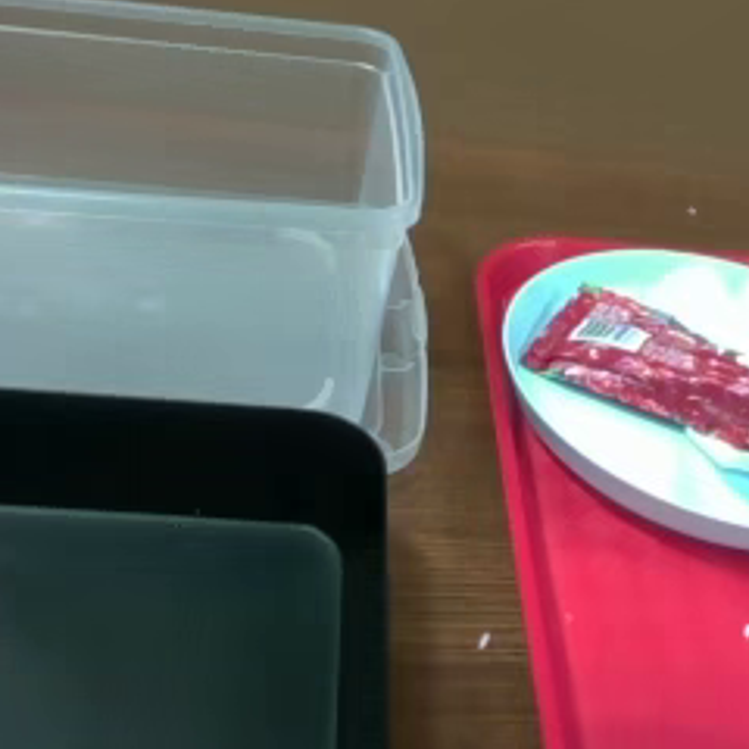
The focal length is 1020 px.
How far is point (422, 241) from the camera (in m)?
0.513
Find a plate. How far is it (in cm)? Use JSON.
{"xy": [628, 454], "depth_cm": 38.4}
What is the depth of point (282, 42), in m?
0.451
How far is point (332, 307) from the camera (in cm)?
33.0
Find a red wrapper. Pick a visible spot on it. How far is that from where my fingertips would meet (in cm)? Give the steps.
Where the fingertips would meet: at (456, 599), depth ≈ 9.5 cm
Red wrapper: at (613, 347), depth ≈ 41.2 cm
Ahead = object depth - fingertip depth = 41.2 - 9.5 = 31.7 cm
Right of the fingertips ≈ 6.0 cm
Down from the fingertips ≈ 1.0 cm
Total distance = √(ahead² + right² + down²) = √(31.7² + 6.0² + 1.0²) = 32.3 cm
